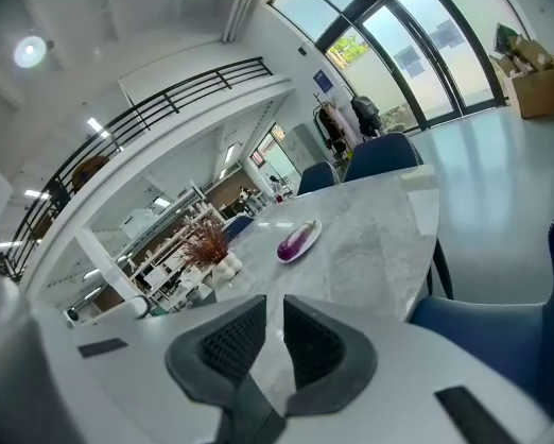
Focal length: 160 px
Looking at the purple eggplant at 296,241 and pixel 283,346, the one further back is the purple eggplant at 296,241.
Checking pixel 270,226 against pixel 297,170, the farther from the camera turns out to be pixel 297,170.
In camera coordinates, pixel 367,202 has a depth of 0.42 meters.
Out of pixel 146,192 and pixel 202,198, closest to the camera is pixel 202,198.
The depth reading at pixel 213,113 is 2.61 meters.
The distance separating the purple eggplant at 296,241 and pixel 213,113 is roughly 3.30 meters.
